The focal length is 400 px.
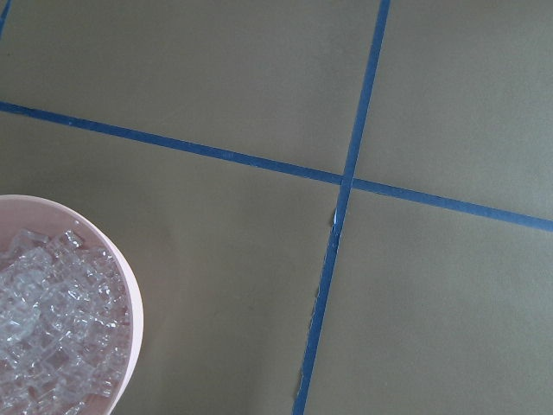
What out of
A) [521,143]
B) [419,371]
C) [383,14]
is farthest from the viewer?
[383,14]

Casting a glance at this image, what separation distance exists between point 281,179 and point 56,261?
0.698ft

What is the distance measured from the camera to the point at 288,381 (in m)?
0.360

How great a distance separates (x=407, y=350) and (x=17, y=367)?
0.331 metres

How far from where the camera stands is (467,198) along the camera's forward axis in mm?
387

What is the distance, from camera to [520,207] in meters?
0.384

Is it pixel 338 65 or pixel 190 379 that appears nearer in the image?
pixel 190 379

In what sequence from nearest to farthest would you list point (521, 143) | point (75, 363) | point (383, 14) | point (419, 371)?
point (75, 363) → point (419, 371) → point (521, 143) → point (383, 14)

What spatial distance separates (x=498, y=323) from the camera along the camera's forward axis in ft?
1.198

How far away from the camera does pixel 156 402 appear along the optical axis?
1.181 feet

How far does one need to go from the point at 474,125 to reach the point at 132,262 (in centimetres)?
36.3

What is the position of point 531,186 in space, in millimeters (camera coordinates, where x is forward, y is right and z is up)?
(388, 247, 19)

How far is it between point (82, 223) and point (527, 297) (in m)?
0.393

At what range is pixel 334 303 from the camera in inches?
14.64

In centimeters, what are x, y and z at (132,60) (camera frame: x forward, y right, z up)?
(42.3, -15.3, 15.5)

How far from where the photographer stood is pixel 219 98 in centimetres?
41.2

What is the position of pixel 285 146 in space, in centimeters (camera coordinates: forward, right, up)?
(40.1, 0.8, 6.0)

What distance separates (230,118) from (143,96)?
95mm

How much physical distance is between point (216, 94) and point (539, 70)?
0.334 meters

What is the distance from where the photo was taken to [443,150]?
1.299 feet

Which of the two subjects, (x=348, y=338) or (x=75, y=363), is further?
(x=348, y=338)

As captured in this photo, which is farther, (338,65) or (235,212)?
(338,65)

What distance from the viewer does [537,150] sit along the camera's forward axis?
394mm
